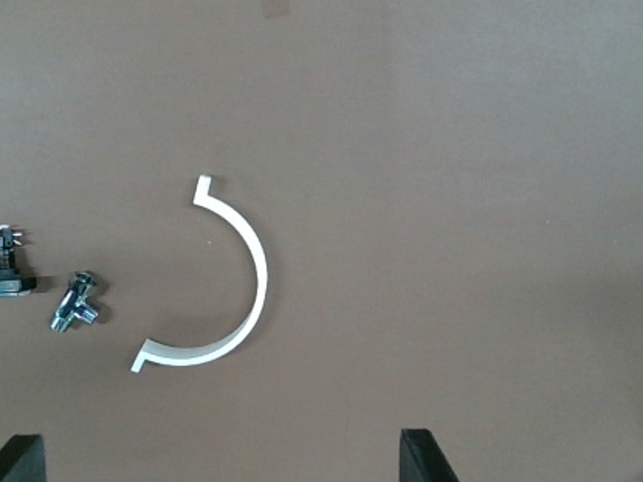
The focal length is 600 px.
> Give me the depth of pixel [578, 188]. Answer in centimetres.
It's 55.5 cm away.
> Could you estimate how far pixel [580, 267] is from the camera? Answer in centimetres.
Depth: 56.7 cm.
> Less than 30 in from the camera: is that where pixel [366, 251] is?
yep
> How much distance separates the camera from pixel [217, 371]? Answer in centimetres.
56.9 cm from the camera.
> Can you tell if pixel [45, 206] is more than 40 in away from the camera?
nope
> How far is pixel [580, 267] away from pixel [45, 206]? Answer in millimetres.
Somewhere around 493 mm.
